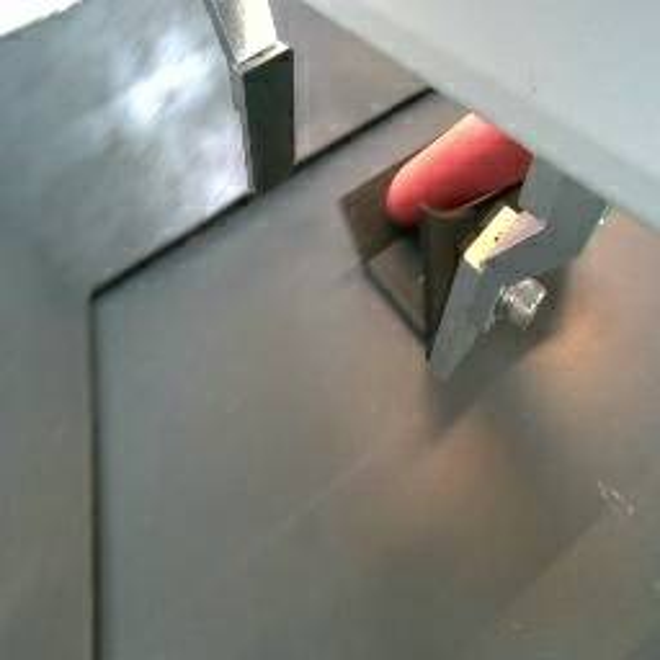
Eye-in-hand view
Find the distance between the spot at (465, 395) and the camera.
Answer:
22.3 centimeters
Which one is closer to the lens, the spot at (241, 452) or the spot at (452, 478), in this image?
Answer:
the spot at (452, 478)
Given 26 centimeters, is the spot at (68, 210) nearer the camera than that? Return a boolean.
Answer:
false
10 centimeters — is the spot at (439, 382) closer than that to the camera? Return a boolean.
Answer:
false
